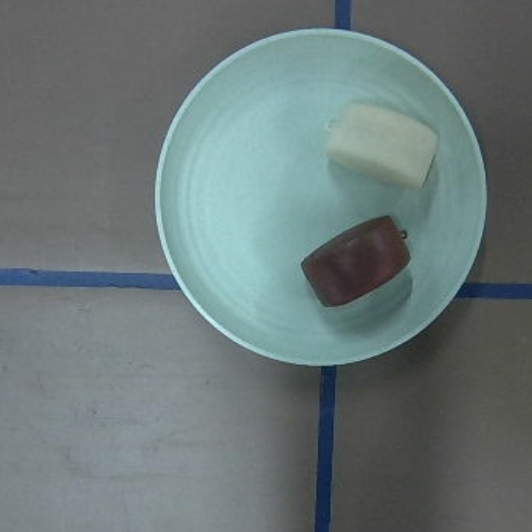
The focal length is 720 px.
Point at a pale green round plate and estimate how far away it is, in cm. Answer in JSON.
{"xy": [253, 196], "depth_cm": 45.1}
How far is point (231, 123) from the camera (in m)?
0.443
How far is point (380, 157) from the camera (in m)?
0.429
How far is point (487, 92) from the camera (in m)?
0.452
